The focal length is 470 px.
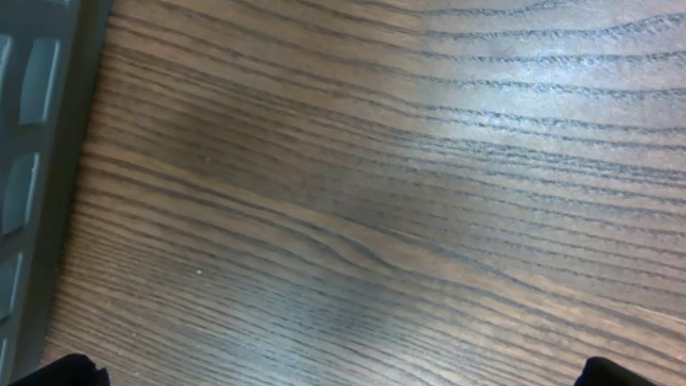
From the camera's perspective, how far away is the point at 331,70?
182mm

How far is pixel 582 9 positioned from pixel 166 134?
0.163m

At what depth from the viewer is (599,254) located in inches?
7.38

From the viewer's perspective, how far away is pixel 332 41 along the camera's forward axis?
7.08 inches

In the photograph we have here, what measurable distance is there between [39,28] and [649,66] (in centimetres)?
19.7

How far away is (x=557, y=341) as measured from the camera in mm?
196

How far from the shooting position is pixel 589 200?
184mm

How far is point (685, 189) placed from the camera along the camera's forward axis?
0.589 ft

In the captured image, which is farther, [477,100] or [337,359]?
[337,359]

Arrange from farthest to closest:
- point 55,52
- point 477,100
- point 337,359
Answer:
point 337,359
point 477,100
point 55,52

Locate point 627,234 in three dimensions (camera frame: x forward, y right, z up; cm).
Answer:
(18.5, 11.0, -1.6)

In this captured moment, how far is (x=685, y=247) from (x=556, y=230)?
4.9cm

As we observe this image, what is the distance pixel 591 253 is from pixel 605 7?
0.090 metres

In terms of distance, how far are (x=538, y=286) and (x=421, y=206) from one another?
0.058 metres

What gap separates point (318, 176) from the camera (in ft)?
0.626

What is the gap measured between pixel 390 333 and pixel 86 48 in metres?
0.167

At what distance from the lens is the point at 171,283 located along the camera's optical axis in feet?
0.679

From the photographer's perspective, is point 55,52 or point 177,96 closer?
point 55,52

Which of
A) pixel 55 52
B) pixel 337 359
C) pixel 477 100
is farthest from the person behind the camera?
pixel 337 359

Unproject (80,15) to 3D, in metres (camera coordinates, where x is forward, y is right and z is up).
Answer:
(0.151, -0.085, 0.058)

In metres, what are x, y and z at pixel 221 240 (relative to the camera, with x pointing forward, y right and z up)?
(0.200, -0.053, -0.020)

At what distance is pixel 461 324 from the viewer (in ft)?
0.651

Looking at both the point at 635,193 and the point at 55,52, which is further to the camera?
the point at 635,193
